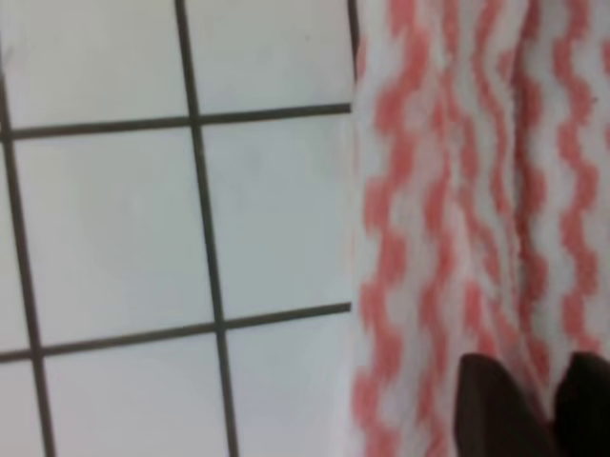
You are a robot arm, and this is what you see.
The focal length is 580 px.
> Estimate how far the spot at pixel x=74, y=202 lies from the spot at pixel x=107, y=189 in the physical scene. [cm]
0.8
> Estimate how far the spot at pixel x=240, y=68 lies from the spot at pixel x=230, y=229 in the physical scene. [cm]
3.9
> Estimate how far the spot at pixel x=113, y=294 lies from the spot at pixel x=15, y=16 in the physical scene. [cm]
6.5
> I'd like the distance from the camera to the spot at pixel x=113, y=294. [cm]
13.4
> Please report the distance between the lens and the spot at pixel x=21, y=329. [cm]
13.1
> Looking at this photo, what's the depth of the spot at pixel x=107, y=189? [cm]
13.3
